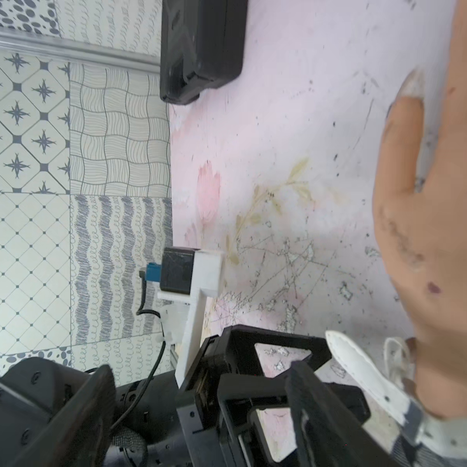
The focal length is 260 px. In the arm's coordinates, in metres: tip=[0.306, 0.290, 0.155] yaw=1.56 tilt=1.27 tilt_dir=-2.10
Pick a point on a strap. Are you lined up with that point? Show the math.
Strap: at (459, 438)
Spot straight below the gripper: (401, 340)
Offset right in the image ≈ 0.030 m
Offset up in the image ≈ -0.020 m
Image right, in the arm's axes = (cos(yaw), sin(yaw)) = (cos(1.56), sin(1.56)) = (0.011, 1.000)
Image up, in the arm's axes = (-sin(yaw), cos(yaw)) = (-1.000, 0.011)
Move = offset right · image right + offset up · image up = 0.030 · (0.011, 1.000) + (-0.020) · (-1.000, 0.011) = (0.020, 0.030) m
New position = tip + move = (0.306, 0.290) + (0.020, 0.030) = (0.326, 0.320) m
Distance to move = √(0.020² + 0.030²) = 0.036 m
Lined up (within 0.02 m)? 0.036 ≥ 0.02, so no
